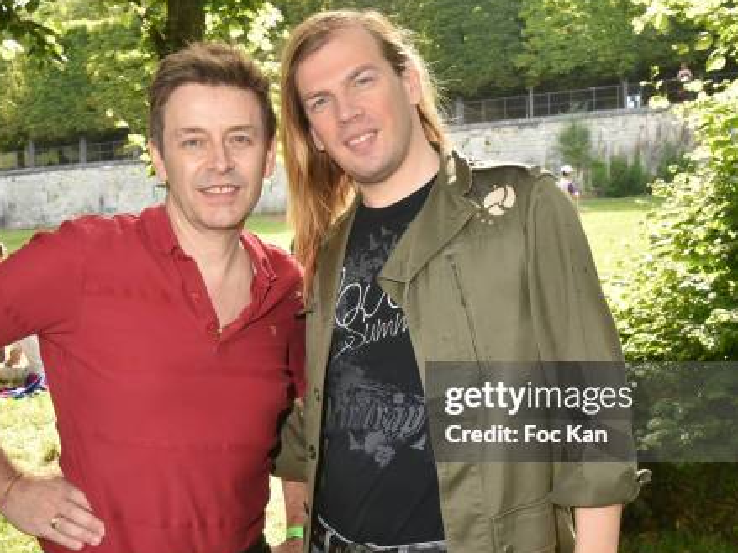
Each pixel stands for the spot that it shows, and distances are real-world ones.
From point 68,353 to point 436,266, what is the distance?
43.3 inches

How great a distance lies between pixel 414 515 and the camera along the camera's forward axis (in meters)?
2.54

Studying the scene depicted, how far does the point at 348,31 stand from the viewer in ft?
9.42

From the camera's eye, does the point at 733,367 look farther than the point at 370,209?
Yes

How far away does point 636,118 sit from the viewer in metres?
47.5

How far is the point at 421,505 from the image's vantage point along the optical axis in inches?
99.8

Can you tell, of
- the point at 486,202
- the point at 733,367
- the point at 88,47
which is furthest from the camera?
the point at 88,47

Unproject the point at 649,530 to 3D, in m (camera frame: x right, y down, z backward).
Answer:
(1.74, 1.58, -5.92)

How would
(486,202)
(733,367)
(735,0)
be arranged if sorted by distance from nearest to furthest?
(486,202)
(733,367)
(735,0)

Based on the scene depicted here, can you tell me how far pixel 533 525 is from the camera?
2482 mm

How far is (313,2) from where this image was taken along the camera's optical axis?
173 feet

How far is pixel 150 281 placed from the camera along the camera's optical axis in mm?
2720

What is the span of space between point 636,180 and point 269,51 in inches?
1323

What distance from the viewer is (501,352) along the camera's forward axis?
2.47 metres

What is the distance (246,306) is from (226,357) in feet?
0.63

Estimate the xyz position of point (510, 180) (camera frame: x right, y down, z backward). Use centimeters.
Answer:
(38, -26, -257)

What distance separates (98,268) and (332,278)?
68cm

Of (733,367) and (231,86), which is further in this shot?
(733,367)

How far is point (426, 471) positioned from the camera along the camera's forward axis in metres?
2.55

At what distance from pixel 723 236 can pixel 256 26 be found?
5.53 m

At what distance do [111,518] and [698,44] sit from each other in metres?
5.78

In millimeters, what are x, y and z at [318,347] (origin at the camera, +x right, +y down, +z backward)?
(-148, 208, -2774)
